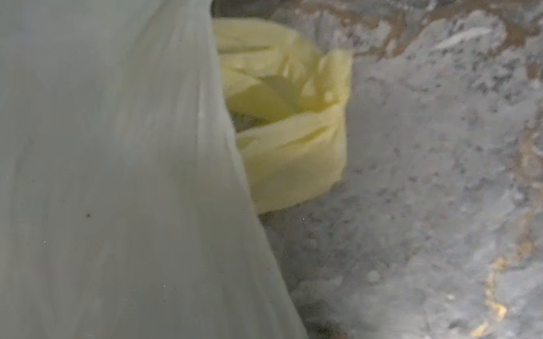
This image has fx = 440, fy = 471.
What's the 3D distance pixel column 336, row 247 to pixel column 318, row 156 (inches)? Reply in plain English.
Answer: The distance separating pixel column 336, row 247 and pixel column 318, row 156 is roughly 0.9 in.
Let me know the depth of pixel column 336, row 247. [inches] Reply in plain English.
Answer: Seen from the camera, pixel column 336, row 247 lies at a depth of 4.1 in.
How far is pixel column 324, row 267 from pixel column 223, row 55 (inches)? Reply in plain English.
Answer: A straight line from pixel column 324, row 267 to pixel column 223, row 55 would be 2.0 in long.
Camera-to-pixel column 223, row 55 range (inches)? Reply in plain English.
Answer: Pixel column 223, row 55 lies at roughly 3.7 in from the camera.
Depth estimate for pixel column 514, row 150, please. [inches] Reply in plain English.
Answer: Pixel column 514, row 150 has a depth from the camera of 4.1 in.
What's the distance from my viewpoint to pixel column 267, row 210 (inches)? Reply in plain English.
Answer: The scene depth at pixel column 267, row 210 is 3.9 in.
Determine the distance from pixel column 514, row 150 to pixel column 267, row 210. [inches] Reply in plain English.
Answer: The vector from pixel column 514, row 150 to pixel column 267, row 210 has a length of 2.0 in.
what depth is pixel column 324, row 267 at
[inches] Reply in plain English.
Answer: From the lens, pixel column 324, row 267 is about 4.1 in away.
